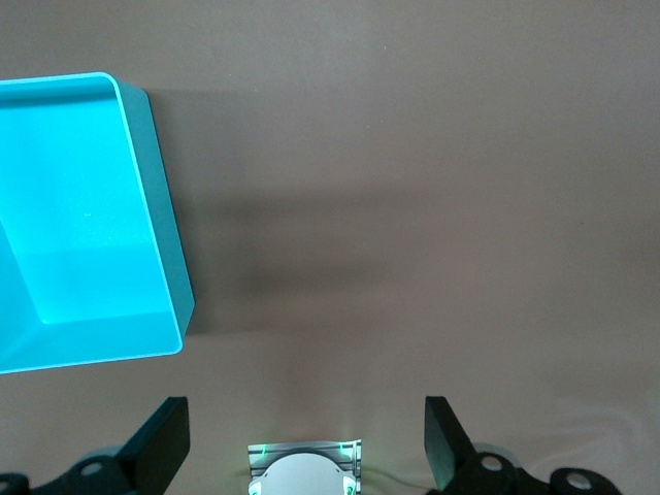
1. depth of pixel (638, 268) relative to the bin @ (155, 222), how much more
6.9 in
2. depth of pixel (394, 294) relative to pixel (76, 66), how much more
5.5 in
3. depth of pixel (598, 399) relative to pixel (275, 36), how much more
9.5 in
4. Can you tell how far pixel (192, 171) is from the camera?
20.3 in
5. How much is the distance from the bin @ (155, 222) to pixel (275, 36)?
10.1 in
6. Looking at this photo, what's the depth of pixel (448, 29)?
18.8 in
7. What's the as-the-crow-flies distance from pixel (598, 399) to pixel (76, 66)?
37.2 in
